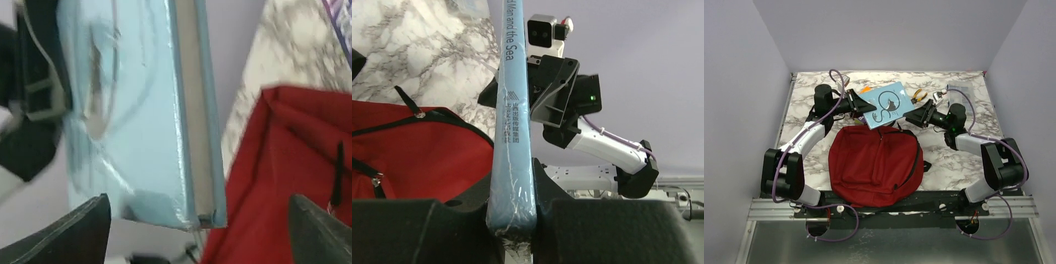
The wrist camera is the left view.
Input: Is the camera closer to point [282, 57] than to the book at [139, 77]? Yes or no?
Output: No
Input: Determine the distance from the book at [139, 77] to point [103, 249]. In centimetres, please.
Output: 6.2
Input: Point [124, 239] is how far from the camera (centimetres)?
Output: 89.3
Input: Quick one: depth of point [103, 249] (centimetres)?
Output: 14.1
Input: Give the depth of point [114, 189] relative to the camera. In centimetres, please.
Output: 17.2
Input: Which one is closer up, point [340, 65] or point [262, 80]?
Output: point [340, 65]
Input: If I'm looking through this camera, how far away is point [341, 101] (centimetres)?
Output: 31.5
